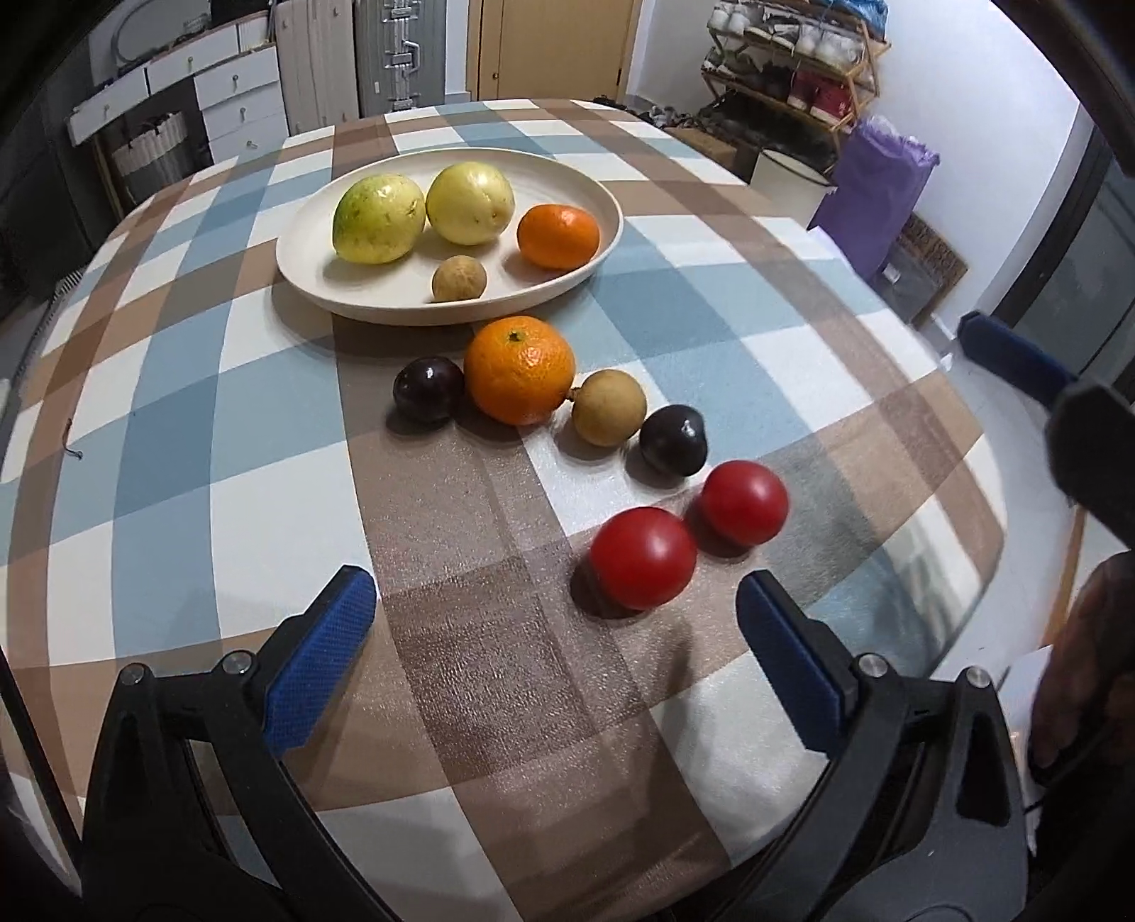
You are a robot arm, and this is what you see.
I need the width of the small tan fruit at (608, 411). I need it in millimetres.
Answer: About 28 mm, judging by the image.
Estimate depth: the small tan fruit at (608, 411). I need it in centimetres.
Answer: Approximately 14.7 cm.
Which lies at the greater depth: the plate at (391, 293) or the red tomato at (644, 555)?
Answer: My answer is the plate.
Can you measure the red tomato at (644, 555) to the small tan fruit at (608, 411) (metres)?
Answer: Estimated: 0.052 m.
